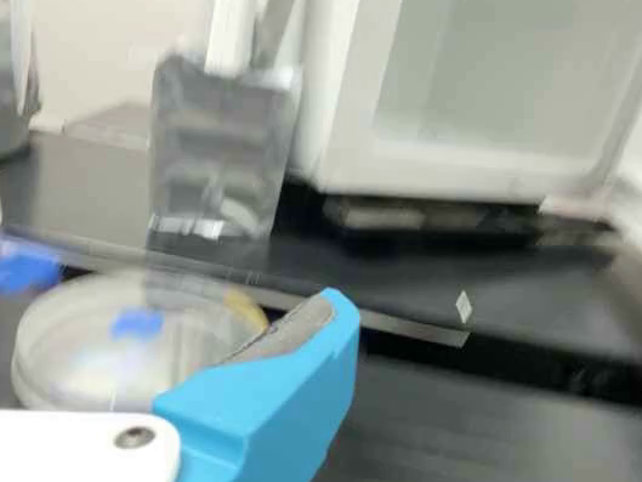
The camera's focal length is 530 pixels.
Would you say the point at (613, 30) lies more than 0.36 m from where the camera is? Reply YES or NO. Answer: YES
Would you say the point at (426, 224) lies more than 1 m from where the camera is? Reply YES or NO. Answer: NO
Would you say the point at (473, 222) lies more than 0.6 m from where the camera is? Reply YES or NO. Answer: NO
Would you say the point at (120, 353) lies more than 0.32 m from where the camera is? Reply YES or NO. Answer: NO
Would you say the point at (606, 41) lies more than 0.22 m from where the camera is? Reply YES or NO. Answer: YES
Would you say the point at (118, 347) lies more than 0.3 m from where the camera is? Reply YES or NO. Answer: NO
